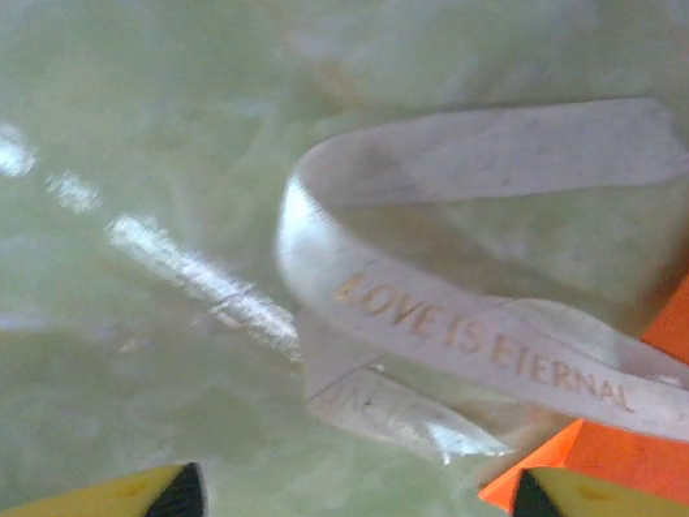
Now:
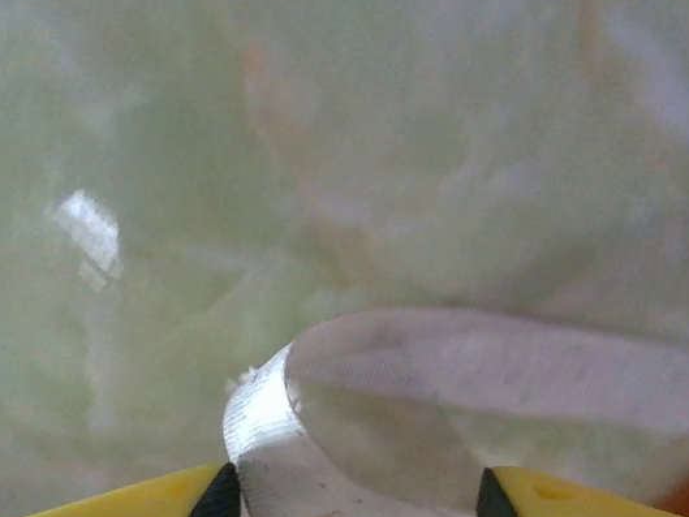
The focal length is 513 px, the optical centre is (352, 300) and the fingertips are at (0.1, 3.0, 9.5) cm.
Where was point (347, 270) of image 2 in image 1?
[334, 98]
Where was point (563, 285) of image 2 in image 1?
[506, 72]
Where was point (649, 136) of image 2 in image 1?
out of view
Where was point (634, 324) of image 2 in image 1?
[578, 92]
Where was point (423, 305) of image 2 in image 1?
[400, 117]
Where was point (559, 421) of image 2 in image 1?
[544, 197]
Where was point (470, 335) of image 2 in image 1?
[444, 135]
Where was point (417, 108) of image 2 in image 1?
out of view
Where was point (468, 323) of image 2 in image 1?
[439, 125]
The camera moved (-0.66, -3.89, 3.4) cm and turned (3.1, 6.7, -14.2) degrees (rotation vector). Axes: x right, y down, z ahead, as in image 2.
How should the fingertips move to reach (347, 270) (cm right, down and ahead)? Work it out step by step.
Same point in image 1: (334, 98)
Lens distortion: small
Without the rotation = (334, 98) rotated by (-3.1, -6.7, 14.2) degrees = (321, 123)
Disparity in y = 123 − 270 = -147 px
Pixels from centre = 123 − 300 = -177 px
Depth = (focal length × move down − pixels from centre × move ahead) / disparity = (513 × (-3.89) − (-177) × 3.4) / (-147) = (-1995.57 − (-601.8)) / (-147) = -1393.77 / (-147) = 9.5 cm
Right of the camera = (x − centre x) × depth / focal length = (347 − 352) × 9.5 / 513 = -0.1 cm
Down from the camera = (y − centre y) × depth / focal length = (270 − 300) × 9.5 / 513 = -0.6 cm
Offset = (right, down, depth) − fingertips = (-0.1, -0.6, 9.5) − (0.1, 3.0, 9.5) = (-0.2, -3.6, 0.0) cm
Would closing now pinch that exact spot? no
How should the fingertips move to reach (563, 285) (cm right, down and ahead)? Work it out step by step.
Same point in image 1: (506, 72)
Lens distortion: small
Without the rotation = (506, 72) rotated by (-3.1, -6.7, 14.2) degrees = (485, 146)
Disparity in y = 146 − 285 = -139 px
Pixels from centre = 146 − 300 = -154 px
Depth = (focal length × move down − pixels from centre × move ahead) / disparity = (513 × (-3.89) − (-154) × 3.4) / (-139) = (-1995.57 − (-523.6)) / (-139) = -1471.97 / (-139) = 10.6 cm
Right of the camera = (x − centre x) × depth / focal length = (563 − 352) × 10.6 / 513 = 4.4 cm
Down from the camera = (y − centre y) × depth / focal length = (285 − 300) × 10.6 / 513 = -0.3 cm
Offset = (right, down, depth) − fingertips = (4.4, -0.3, 10.6) − (0.1, 3.0, 9.5) = (4.3, -3.3, 1.1) cm
Would closing now pinch that exact spot? no
